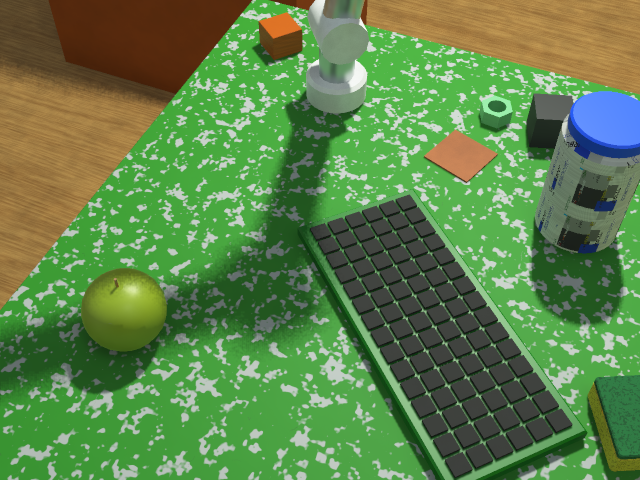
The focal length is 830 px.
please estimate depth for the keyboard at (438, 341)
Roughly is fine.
Approximately 734 mm.
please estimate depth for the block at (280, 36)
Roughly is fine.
Approximately 991 mm.
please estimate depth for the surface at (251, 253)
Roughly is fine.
Approximately 818 mm.
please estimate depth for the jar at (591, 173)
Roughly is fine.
Approximately 734 mm.
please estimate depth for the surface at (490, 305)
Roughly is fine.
Approximately 763 mm.
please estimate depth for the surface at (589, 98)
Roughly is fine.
Approximately 748 mm.
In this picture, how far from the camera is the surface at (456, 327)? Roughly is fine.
Approximately 743 mm.
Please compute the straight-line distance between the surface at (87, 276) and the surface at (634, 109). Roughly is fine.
Approximately 528 mm.
